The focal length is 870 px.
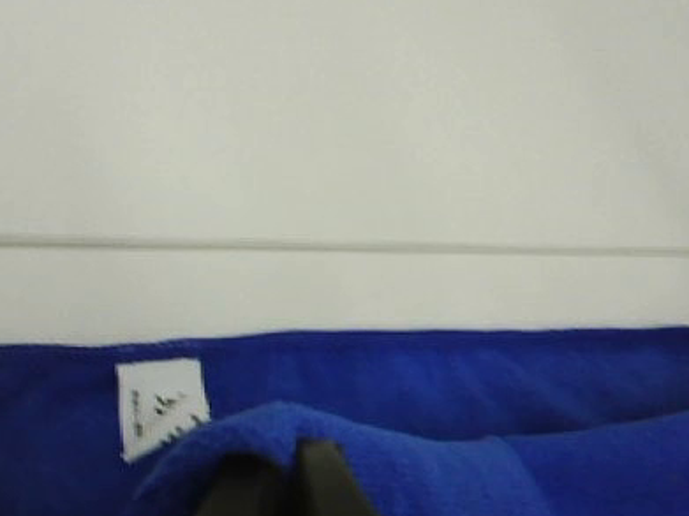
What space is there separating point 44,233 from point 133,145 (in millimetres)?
47

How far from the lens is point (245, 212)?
0.292 metres

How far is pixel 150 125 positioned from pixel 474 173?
0.127 meters

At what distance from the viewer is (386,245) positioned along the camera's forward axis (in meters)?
0.309

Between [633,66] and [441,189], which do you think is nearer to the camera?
[441,189]

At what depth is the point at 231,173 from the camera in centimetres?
29.8

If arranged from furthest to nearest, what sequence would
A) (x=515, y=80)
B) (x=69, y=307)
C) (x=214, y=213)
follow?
1. (x=515, y=80)
2. (x=214, y=213)
3. (x=69, y=307)

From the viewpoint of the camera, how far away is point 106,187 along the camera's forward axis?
10.84 inches

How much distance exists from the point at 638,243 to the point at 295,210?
0.147 m

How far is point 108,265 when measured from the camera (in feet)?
0.856

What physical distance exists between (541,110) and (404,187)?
90 millimetres

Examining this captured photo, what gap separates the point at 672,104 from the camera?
0.420 meters

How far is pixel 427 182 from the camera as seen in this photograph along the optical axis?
0.332 m

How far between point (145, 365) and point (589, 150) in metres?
0.221

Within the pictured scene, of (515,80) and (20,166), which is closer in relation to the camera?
(20,166)

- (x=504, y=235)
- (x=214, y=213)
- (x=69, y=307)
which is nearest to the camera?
(x=69, y=307)

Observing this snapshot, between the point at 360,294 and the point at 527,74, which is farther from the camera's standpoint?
the point at 527,74

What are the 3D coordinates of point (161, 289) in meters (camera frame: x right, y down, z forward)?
(-0.056, 0.010, 0.264)

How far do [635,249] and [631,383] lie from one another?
0.203 feet

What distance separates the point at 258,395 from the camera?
25.8 centimetres

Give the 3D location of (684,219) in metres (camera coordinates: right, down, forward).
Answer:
(0.141, -0.016, 0.379)

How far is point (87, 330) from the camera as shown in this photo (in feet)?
0.813

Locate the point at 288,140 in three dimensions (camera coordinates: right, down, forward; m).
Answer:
(-0.021, -0.043, 0.316)
